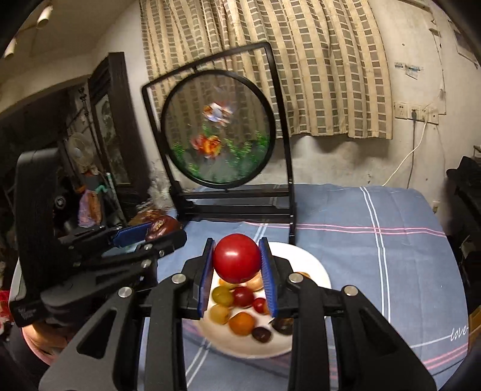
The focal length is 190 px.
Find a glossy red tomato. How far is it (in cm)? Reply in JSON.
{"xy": [237, 258], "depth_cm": 10.3}
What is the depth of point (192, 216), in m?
0.58
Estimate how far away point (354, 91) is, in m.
0.59
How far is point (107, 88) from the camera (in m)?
1.08
